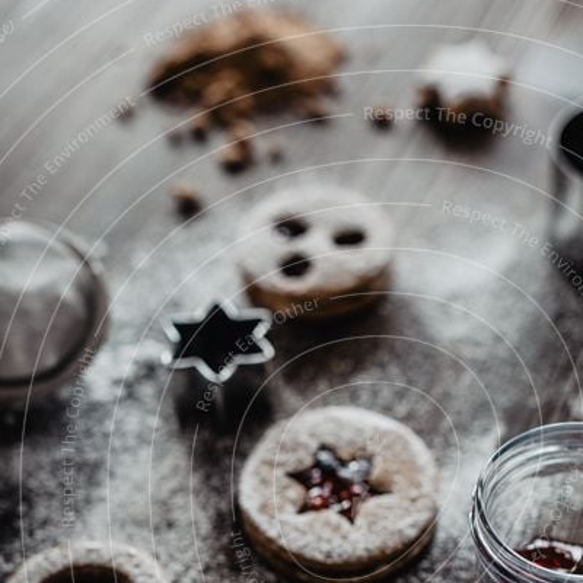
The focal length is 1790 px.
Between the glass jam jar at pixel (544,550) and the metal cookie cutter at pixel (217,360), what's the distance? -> I'd say 144 millimetres.
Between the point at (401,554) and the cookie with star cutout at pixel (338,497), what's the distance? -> I'd say 28 millimetres.
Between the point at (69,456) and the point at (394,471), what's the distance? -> I'd say 113 millimetres.
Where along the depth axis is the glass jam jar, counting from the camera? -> Roughly 526 millimetres from the viewpoint.
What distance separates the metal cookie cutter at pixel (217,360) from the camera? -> Estimated at 605 millimetres.
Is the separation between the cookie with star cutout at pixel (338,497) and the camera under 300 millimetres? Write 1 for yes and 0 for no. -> 0
